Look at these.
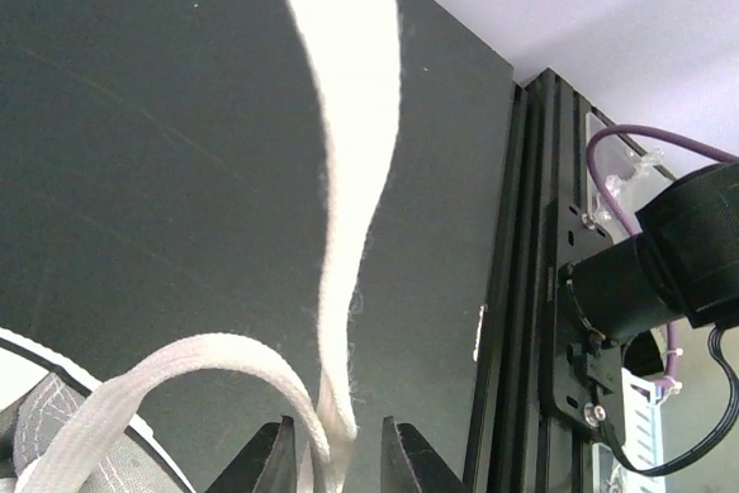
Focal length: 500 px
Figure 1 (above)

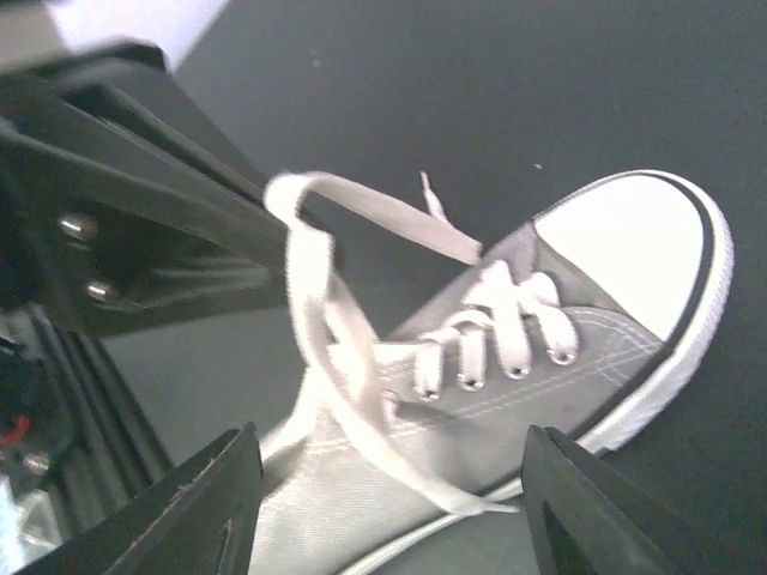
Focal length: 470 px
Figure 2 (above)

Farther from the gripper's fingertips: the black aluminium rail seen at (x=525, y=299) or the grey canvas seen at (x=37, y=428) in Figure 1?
black aluminium rail
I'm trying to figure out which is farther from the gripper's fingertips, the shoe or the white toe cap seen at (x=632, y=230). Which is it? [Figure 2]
white toe cap
